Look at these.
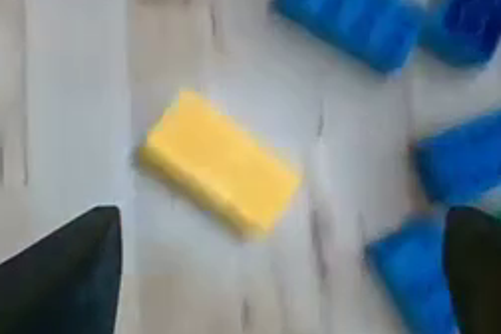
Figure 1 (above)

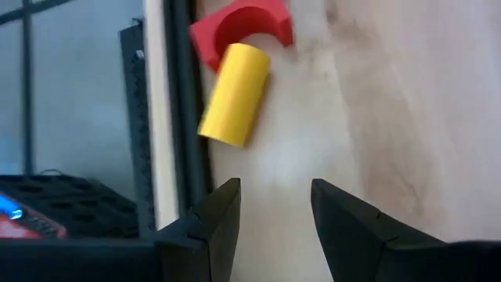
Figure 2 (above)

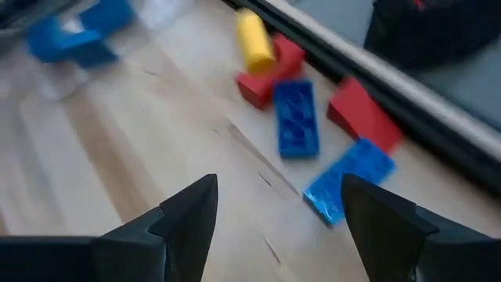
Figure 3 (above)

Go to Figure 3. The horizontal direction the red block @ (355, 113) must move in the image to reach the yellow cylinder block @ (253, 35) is left.
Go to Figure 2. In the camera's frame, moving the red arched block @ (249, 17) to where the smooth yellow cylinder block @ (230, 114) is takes 0.4 in left, 2.6 in down and 0.5 in back.
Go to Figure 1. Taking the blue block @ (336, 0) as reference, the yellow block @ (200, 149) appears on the left side in the photo.
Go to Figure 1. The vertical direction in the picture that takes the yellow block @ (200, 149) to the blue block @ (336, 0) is up.
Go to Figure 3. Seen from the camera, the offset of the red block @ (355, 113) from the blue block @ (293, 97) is 1.9 in right, 0.6 in down and 0.5 in back.
